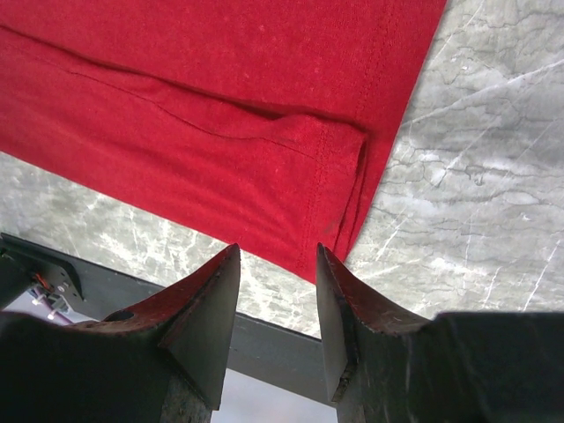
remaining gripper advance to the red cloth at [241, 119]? 3.7 in.
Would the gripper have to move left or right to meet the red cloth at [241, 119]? Left.
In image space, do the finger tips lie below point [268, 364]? No.
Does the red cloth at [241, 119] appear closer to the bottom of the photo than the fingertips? No.
